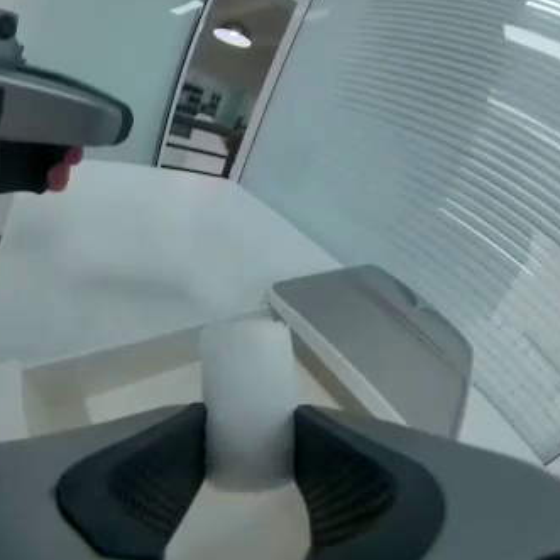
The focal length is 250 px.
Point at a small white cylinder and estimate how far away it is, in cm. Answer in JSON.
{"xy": [249, 362], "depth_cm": 9.4}
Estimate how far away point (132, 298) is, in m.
0.274
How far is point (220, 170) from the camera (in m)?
2.208
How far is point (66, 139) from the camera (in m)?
0.103
